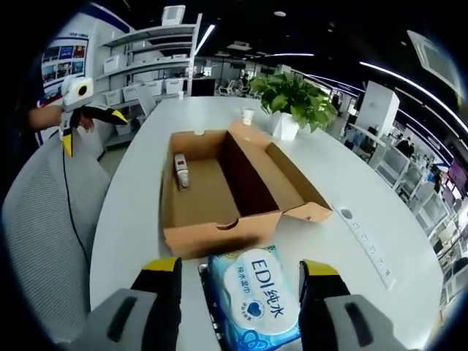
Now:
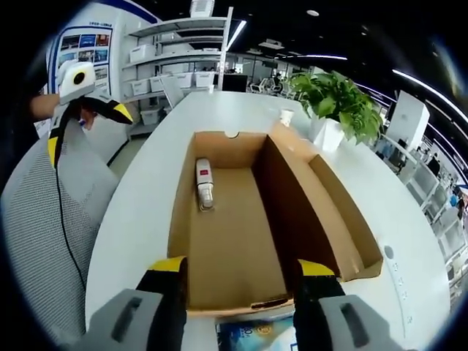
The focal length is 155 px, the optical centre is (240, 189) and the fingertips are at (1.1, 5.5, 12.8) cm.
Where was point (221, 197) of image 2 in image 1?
[194, 179]
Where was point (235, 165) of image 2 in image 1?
[204, 156]
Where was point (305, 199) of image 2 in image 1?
[258, 177]
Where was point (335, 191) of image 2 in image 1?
[288, 169]
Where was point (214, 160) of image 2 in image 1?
[188, 153]
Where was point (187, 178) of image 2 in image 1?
[170, 165]
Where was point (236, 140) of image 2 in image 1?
[203, 136]
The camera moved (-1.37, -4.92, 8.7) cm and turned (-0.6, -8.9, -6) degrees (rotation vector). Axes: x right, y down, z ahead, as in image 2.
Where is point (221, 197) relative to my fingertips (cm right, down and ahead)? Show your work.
Match in image 1: (194, 179)
Lens distortion: small
Corrected for the turn = (194, 179) rotated by (0.6, 8.9, 6) degrees = (220, 174)
Disparity in y = 174 - 197 = -23 px
Pixels from centre = 174 - 189 = -15 px
Depth = (focal length * move down - pixels from centre * move ahead) / disparity = (155 * (-4.92) - (-15) * 8.7) / (-23) = (-762.6 - (-130.5)) / (-23) = -632.1 / (-23) = 27.5 cm
Right of the camera ~ -3.5 cm
Down from the camera ~ 1.5 cm
From the fingertips = (right, down, depth) - fingertips = (-3.5, 1.5, 27.5) - (1.1, 5.5, 12.8) = (-4.6, -4.0, 14.7) cm
Between the fingers? no
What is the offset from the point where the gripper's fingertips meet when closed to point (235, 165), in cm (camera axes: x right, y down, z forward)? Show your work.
Match in image 1: (204, 156)
Lens distortion: too large to triangulate
Estimated depth ~ 34.9 cm
Right of the camera = (x - centre x) * depth / focal length = (235 - 240) * 34.9 / 155 = -1.1 cm
Down from the camera = (y - centre y) * depth / focal length = (165 - 189) * 34.9 / 155 = -5.4 cm
From the fingertips = (right, down, depth) - fingertips = (-1.1, -5.4, 34.9) - (1.1, 5.5, 12.8) = (-2.2, -10.9, 22.1) cm
Between the fingers? no
